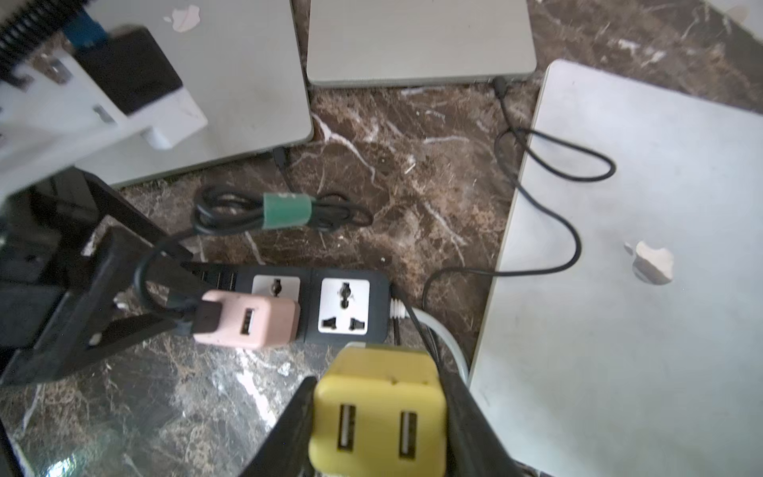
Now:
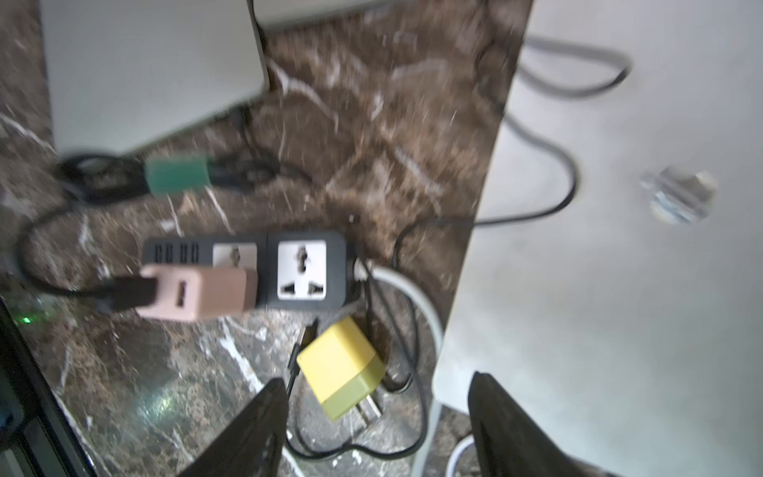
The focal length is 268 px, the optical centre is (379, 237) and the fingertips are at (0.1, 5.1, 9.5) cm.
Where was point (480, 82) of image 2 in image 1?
[496, 159]
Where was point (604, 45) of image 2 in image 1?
[592, 147]
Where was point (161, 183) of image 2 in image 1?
[272, 216]
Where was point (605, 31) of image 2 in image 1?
[593, 137]
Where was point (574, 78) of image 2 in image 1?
[572, 167]
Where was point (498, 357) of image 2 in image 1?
[518, 397]
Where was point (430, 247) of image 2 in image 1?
[454, 291]
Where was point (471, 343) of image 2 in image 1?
[496, 382]
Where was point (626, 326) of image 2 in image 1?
[620, 370]
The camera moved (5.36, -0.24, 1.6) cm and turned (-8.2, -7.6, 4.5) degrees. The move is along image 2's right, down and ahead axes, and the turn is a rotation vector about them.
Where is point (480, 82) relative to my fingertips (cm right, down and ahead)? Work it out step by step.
Match in image 1: (496, 159)
Lens distortion: small
Corrected for the turn = (496, 159) rotated by (8.2, 7.6, -4.5) degrees = (541, 96)
Parallax in x = 541 - 480 = 61 px
Pixels from centre = 541 - 379 = 162 px
Depth = (focal length × move right - pixels from centre × move ahead) / parallax = (268 × 5.36 - 162 × 1.6) / 61 = (1436.48 - 259.2) / 61 = 1177.28 / 61 = 19.3 cm
Right of the camera ≈ 7.3 cm
Down from the camera ≈ -10.4 cm
From the fingertips = (right, down, depth) - fingertips = (7.3, -10.4, 19.3) - (0.1, 5.1, 9.5) = (7.2, -15.5, 9.8) cm
Between the fingers? no
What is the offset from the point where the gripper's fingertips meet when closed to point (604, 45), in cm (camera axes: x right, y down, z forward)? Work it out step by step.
Match in image 1: (592, 147)
Lens distortion: small
Corrected for the turn = (592, 147) rotated by (8.2, 7.6, -4.5) degrees = (665, 64)
Parallax in x = 665 - 604 = 61 px
Pixels from centre = 665 - 379 = 286 px
Depth = (focal length × move right - pixels from centre × move ahead) / parallax = (268 × 5.36 - 286 × 1.6) / 61 = (1436.48 - 457.6) / 61 = 978.88 / 61 = 16.0 cm
Right of the camera ≈ 13.5 cm
Down from the camera ≈ -10.7 cm
From the fingertips = (right, down, depth) - fingertips = (13.5, -10.7, 16.0) - (0.1, 5.1, 9.5) = (13.4, -15.8, 6.5) cm
Between the fingers? no
